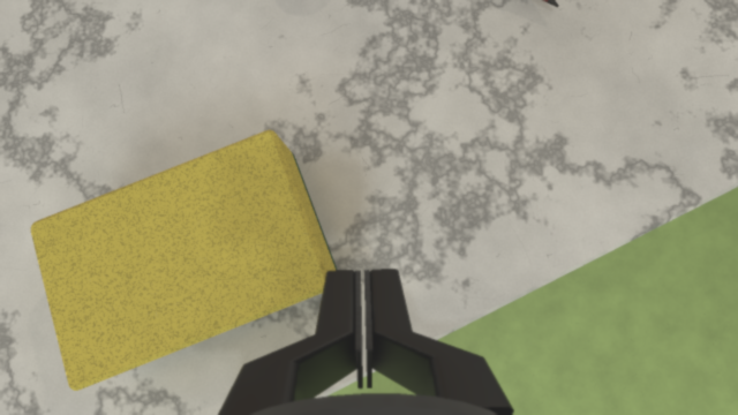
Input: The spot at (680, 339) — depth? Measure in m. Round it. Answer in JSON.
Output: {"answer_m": 0.82}
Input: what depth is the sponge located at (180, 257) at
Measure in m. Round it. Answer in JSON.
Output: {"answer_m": 0.16}
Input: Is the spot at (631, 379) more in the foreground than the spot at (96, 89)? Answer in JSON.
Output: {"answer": false}
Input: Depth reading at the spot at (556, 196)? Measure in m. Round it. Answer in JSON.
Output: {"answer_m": 0.19}
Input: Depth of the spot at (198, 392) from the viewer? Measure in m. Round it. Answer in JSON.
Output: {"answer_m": 0.19}
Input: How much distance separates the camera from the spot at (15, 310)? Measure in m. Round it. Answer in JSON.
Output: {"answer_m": 0.20}
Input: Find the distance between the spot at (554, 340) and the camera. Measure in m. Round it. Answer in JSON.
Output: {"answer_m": 0.83}
